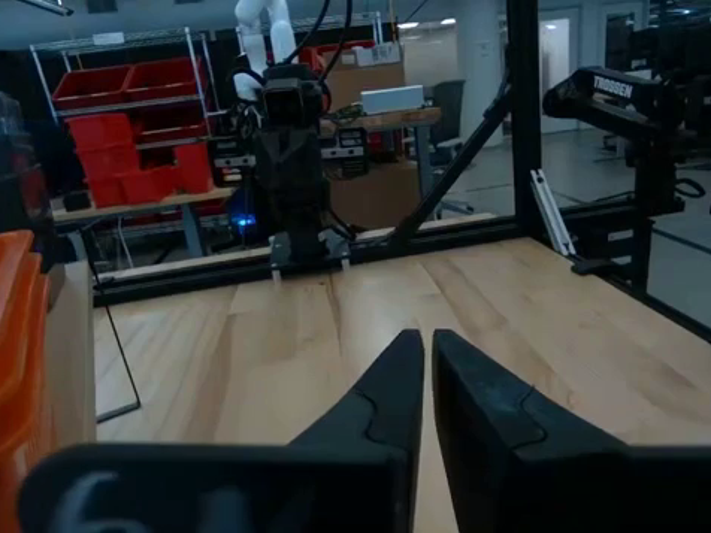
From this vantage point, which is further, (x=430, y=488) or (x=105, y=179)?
(x=105, y=179)

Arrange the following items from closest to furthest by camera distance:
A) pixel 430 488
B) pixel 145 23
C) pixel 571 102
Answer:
pixel 430 488 < pixel 571 102 < pixel 145 23

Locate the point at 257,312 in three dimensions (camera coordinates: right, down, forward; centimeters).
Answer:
(-12.9, 6.2, 65.3)

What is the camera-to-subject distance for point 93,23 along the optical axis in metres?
4.41

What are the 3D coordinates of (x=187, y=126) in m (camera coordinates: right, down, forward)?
(-1.333, -1.121, 3.970)

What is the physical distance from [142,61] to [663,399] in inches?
189.86

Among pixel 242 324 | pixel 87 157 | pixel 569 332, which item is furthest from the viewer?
pixel 87 157

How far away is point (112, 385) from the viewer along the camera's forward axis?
1.710 ft

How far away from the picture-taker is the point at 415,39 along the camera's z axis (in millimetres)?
4543

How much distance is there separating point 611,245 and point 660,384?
0.48 metres

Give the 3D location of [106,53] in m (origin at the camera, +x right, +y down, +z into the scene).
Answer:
(-2.167, -1.869, 4.388)

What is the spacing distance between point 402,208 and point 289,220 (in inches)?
79.32

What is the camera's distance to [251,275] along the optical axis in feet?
2.56

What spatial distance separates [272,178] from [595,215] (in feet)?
1.83

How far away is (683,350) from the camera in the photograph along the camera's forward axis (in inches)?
16.59

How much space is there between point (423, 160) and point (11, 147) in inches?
98.85

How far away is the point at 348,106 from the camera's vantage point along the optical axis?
8.440ft

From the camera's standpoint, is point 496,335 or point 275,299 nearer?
point 496,335

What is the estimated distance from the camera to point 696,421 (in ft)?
1.11

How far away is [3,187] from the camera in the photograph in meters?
0.27

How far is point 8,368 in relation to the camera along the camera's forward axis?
0.272 feet

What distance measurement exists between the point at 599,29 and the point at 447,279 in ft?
17.85

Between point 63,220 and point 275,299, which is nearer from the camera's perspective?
point 275,299
